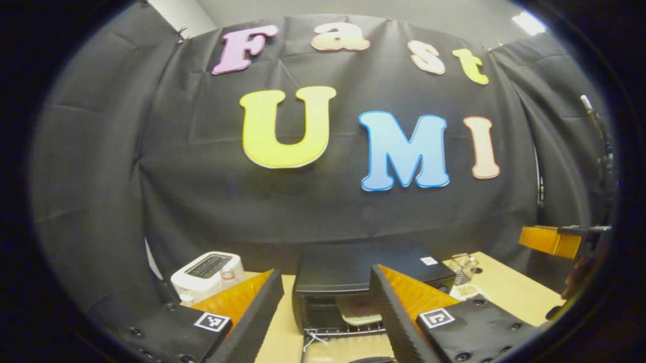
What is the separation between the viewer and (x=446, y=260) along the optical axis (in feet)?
2.30

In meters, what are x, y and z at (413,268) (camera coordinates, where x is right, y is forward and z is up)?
(0.210, 0.381, -0.227)

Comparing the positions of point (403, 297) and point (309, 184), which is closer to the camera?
point (403, 297)

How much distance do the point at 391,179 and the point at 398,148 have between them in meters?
0.14

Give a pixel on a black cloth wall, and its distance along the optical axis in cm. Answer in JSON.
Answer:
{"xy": [196, 203], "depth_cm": 64.9}

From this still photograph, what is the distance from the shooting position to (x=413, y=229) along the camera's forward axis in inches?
27.91

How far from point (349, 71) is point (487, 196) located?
909 mm

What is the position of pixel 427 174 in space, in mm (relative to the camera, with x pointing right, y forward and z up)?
(412, 701, 31)

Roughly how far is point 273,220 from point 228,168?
273 millimetres

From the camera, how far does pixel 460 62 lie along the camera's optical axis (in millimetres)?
675

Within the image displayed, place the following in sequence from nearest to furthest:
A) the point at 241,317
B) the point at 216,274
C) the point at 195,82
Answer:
the point at 241,317 < the point at 216,274 < the point at 195,82

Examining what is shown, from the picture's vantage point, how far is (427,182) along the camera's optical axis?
70.1 centimetres

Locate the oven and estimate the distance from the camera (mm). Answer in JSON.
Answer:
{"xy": [351, 290], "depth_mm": 328}

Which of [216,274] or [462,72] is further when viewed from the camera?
[462,72]

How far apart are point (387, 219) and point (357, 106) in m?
0.50

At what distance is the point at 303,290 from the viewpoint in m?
0.33

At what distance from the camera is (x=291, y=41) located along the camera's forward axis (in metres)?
0.66

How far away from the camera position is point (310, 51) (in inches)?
26.46

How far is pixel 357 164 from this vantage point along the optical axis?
0.71m
